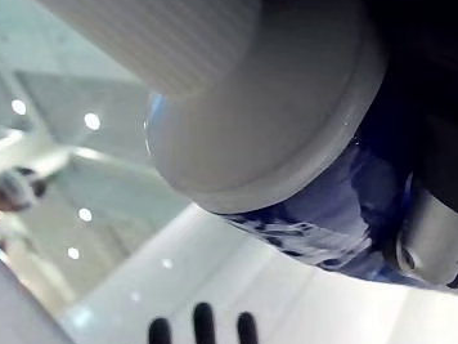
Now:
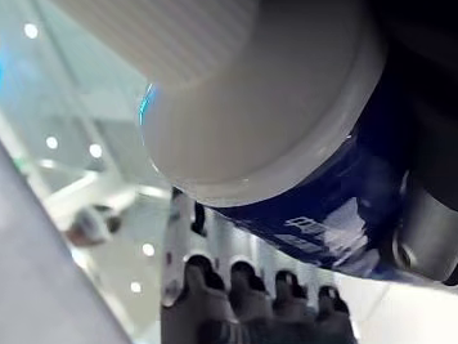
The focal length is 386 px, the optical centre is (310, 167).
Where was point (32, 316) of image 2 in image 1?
out of view
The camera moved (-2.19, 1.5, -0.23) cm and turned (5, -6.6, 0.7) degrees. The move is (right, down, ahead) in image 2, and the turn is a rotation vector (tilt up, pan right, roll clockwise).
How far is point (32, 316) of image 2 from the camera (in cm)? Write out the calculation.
Same point in image 1: out of view, so can't triangulate
Depth ≈ 38.2 cm
